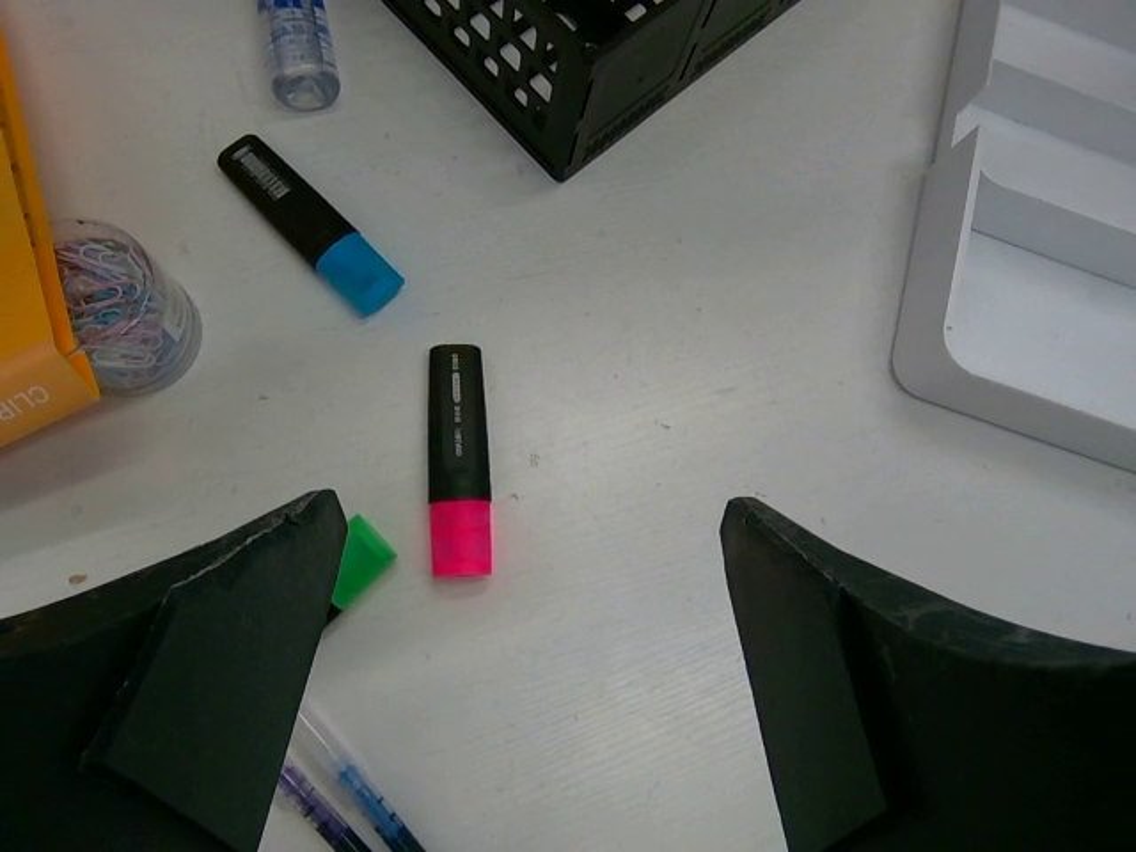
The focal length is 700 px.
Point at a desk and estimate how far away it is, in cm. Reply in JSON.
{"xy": [710, 320], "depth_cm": 35.3}
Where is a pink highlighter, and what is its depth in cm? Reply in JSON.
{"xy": [458, 451], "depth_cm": 30.6}
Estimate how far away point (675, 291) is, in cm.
35.3
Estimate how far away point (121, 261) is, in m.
0.275
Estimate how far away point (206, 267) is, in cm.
32.3
